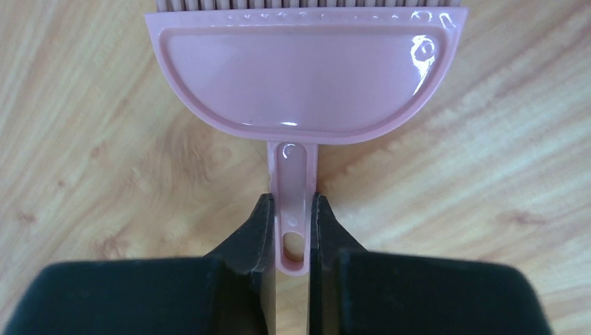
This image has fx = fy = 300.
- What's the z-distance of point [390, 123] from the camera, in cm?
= 11.2
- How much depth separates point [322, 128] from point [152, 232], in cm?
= 7.3
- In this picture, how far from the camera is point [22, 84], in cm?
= 16.5
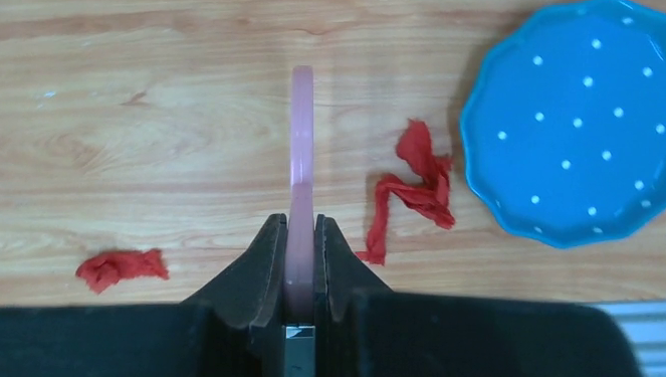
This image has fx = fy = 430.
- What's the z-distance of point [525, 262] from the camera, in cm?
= 39.8
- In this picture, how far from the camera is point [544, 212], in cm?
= 37.9
